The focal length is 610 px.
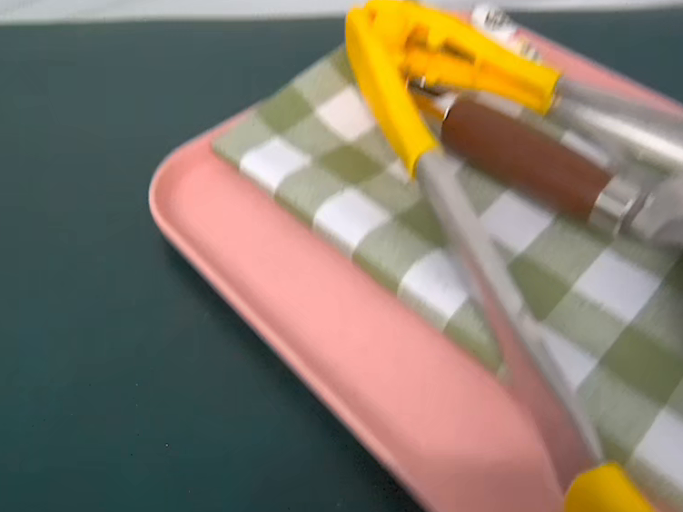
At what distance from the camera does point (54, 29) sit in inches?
15.51

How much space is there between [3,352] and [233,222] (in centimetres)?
10.6

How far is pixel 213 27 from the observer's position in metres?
0.396

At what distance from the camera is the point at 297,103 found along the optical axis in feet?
0.990

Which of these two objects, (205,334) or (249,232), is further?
(249,232)

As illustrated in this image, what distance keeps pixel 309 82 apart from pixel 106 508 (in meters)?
0.208

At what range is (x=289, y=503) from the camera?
0.193 m

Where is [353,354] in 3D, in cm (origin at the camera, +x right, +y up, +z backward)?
(0.4, -3.5, -22.6)

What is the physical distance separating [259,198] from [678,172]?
17.3 cm

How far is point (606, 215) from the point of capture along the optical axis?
25.1cm

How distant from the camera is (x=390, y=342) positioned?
22.9 centimetres

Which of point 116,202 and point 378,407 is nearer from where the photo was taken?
point 378,407

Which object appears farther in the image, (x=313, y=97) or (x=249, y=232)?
(x=313, y=97)

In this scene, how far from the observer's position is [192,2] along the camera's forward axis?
1.316 feet

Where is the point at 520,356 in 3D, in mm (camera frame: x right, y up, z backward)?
(60, -33, -208)

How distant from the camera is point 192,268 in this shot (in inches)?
10.25

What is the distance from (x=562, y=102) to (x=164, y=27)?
0.807ft
